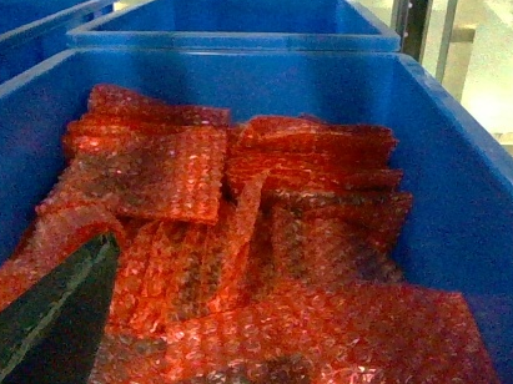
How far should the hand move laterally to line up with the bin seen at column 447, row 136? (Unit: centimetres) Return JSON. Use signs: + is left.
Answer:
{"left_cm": -10.7}
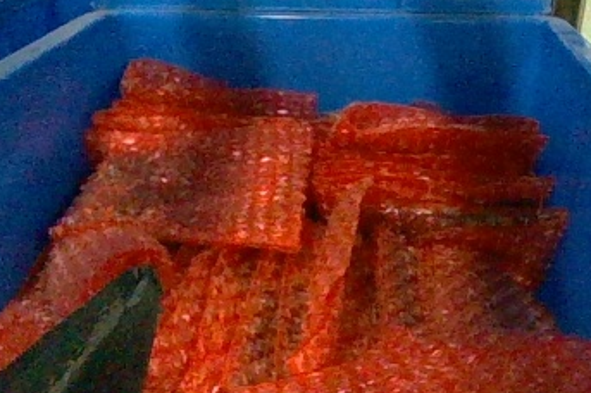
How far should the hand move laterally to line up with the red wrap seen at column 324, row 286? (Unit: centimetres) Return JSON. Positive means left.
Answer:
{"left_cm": 3.2}
